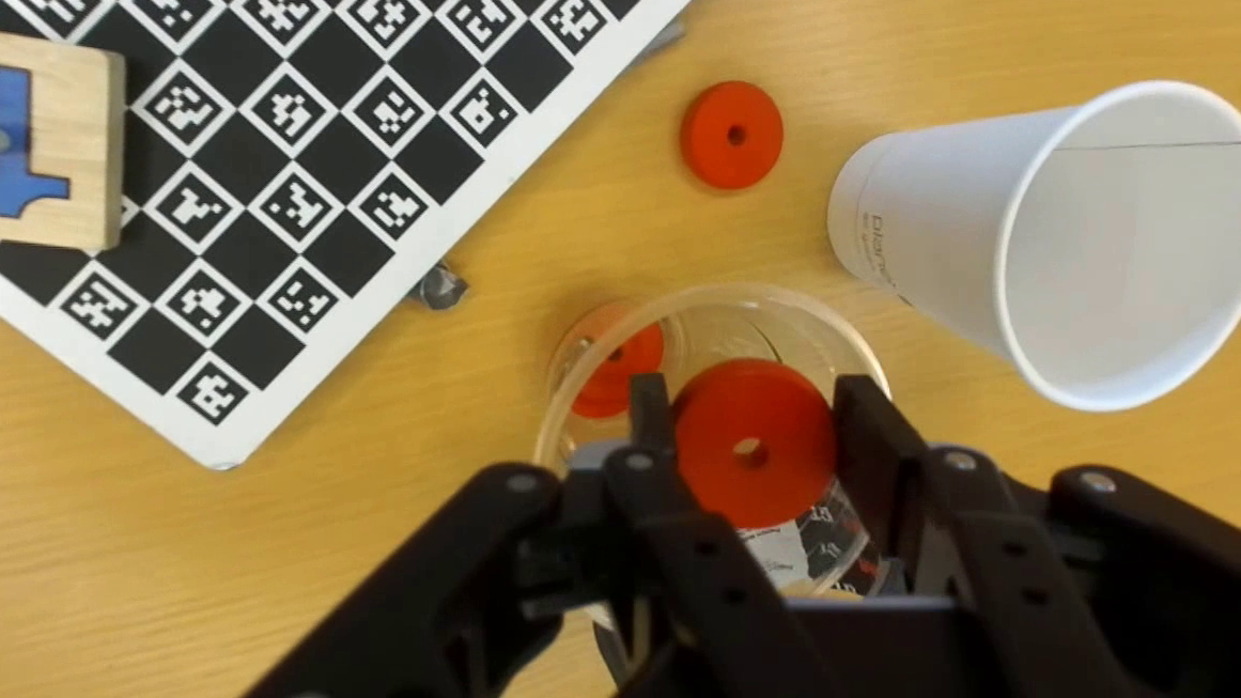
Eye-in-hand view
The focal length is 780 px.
To grasp the orange token @ (733, 122), the gripper must open about 3.7 cm.
Of the black-and-white checkered board and the white cup, the one nearer the lens is the black-and-white checkered board.
